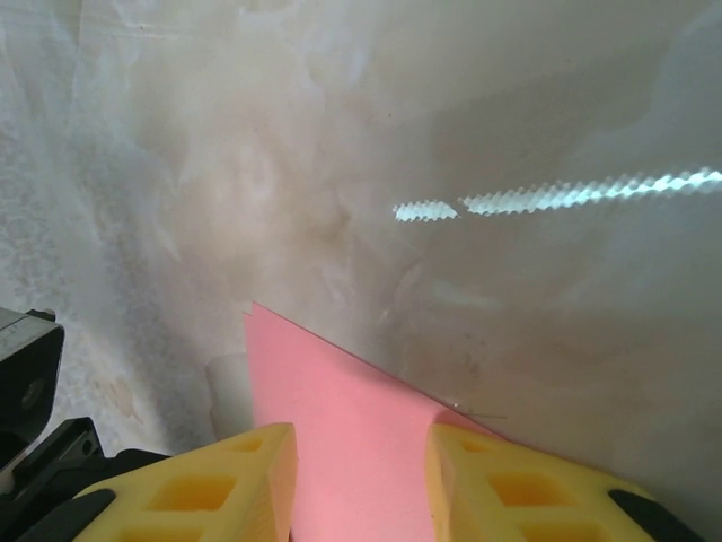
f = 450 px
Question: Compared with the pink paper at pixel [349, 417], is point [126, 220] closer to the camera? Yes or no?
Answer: no

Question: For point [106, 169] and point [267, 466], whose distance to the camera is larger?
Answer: point [106, 169]

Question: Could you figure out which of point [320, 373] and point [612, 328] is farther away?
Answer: point [320, 373]

